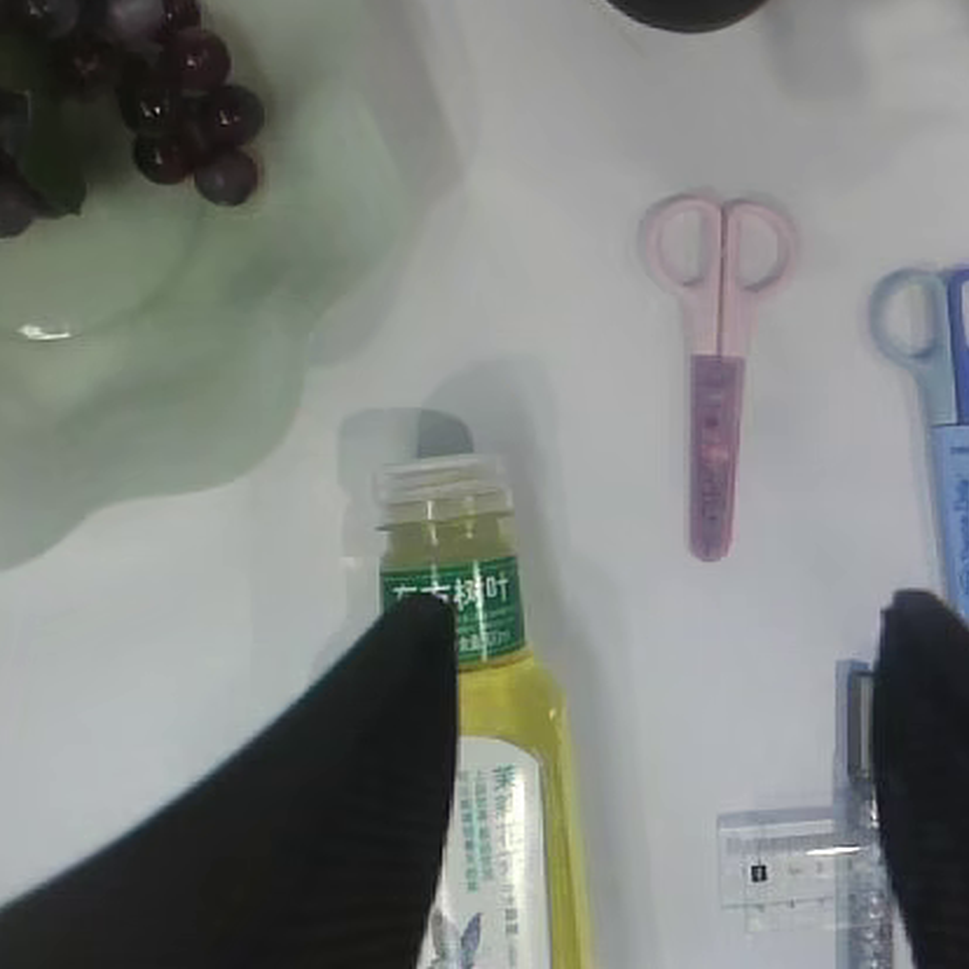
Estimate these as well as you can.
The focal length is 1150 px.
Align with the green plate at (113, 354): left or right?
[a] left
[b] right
a
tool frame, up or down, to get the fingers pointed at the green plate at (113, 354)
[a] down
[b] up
a
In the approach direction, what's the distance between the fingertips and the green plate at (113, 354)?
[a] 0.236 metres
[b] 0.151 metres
a
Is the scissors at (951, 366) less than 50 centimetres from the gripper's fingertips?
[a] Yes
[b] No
a
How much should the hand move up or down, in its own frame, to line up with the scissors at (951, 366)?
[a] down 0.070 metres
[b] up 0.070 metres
a
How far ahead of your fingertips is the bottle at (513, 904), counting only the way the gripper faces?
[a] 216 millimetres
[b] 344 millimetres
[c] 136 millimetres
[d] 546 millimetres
c
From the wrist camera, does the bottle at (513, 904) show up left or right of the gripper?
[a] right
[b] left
b
